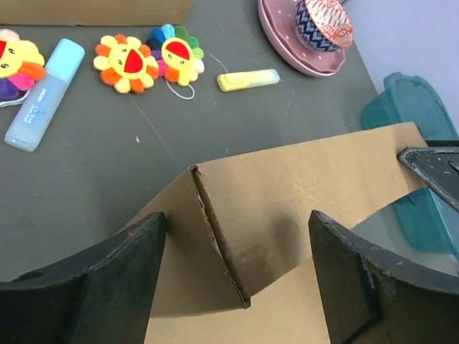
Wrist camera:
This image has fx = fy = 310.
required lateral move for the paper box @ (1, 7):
left
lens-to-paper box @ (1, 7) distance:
26.4 centimetres
